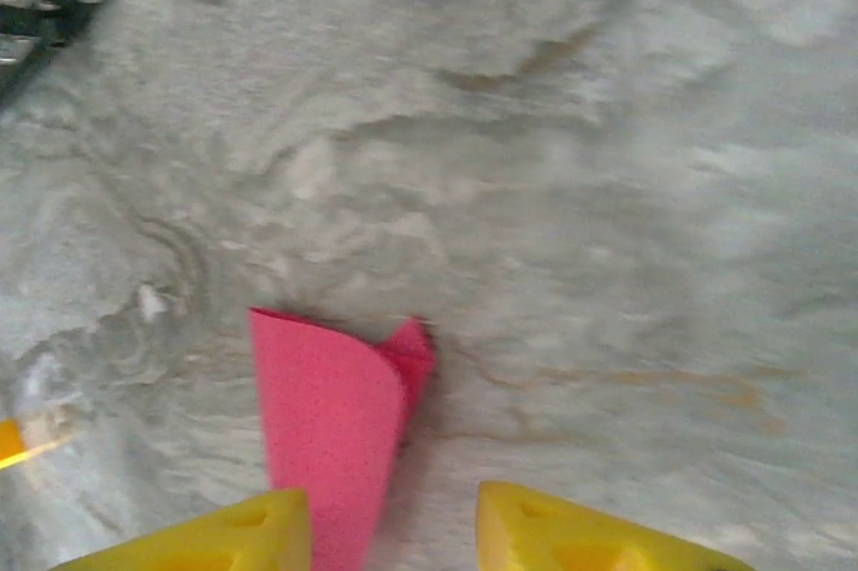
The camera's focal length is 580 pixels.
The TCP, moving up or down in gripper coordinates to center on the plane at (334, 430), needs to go 2.0 inches down.
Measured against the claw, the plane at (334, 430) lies left.
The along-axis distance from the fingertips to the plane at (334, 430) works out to 3.4 inches.
